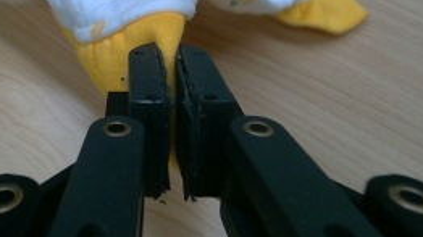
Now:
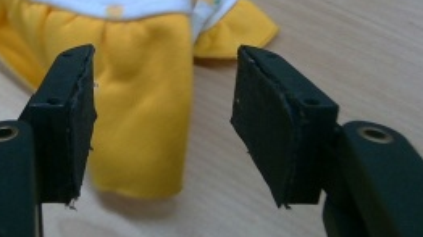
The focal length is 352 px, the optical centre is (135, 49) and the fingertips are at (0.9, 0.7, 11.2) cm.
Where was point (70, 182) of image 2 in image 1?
[163, 177]
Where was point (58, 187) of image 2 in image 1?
[154, 182]
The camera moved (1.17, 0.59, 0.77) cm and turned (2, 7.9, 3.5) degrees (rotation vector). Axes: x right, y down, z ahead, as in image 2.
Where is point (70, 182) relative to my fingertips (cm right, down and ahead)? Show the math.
Match in image 1: (163, 177)
Lens distortion: small
With the camera's turn undone = (163, 177) rotated by (-2, -7.9, -3.5) degrees = (123, 190)
Shift in x = 123 - 70 = 53 px
Pixels from centre = 123 - 135 = -12 px
Depth = (focal length * move right - pixels from centre * move ahead) / shift = (352 * 1.17 - (-12) * 0.77) / 53 = (411.84 - (-9.24)) / 53 = 421.08 / 53 = 7.9 cm
Right of the camera = (x - centre x) * depth / focal length = (70 - 135) * 7.9 / 352 = -1.5 cm
Down from the camera = (y - centre y) * depth / focal length = (182 - 49) * 7.9 / 352 = 3.0 cm
From the fingertips = (right, down, depth) - fingertips = (-1.5, 3.0, 7.9) - (0.9, 0.7, 11.2) = (-2.4, 2.3, -3.3) cm
Between the fingers? maybe
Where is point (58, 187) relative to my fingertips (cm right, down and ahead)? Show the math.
Match in image 1: (154, 182)
Lens distortion: small
With the camera's turn undone = (154, 182) rotated by (-2, -7.9, -3.5) degrees = (114, 196)
Shift in x = 114 - 58 = 56 px
Pixels from centre = 114 - 135 = -21 px
Depth = (focal length * move right - pixels from centre * move ahead) / shift = (352 * 1.17 - (-21) * 0.77) / 56 = (411.84 - (-16.17)) / 56 = 428.01 / 56 = 7.6 cm
Right of the camera = (x - centre x) * depth / focal length = (58 - 135) * 7.6 / 352 = -1.7 cm
Down from the camera = (y - centre y) * depth / focal length = (187 - 49) * 7.6 / 352 = 3.0 cm
From the fingertips = (right, down, depth) - fingertips = (-1.7, 3.0, 7.6) - (0.9, 0.7, 11.2) = (-2.6, 2.3, -3.6) cm
Between the fingers? maybe
